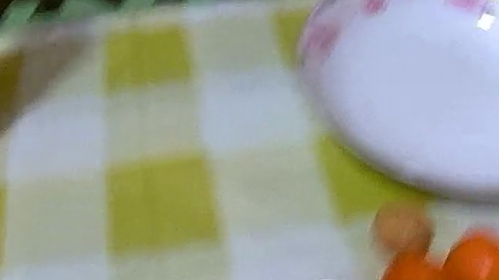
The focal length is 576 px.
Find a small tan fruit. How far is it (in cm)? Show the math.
Position in the image: (404, 229)
Opposite edges: (373, 235), (432, 222)
Apparent size = √((432 − 373)² + (235 − 222)²) = 60 px
Physical size ≈ 2.8 cm
Distance = focal length × physical size ÷ apparent size = 576 × 2.8 ÷ 60 = 26.9 cm
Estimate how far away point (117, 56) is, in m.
0.34
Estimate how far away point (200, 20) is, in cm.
36.9
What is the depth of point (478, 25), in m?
0.37
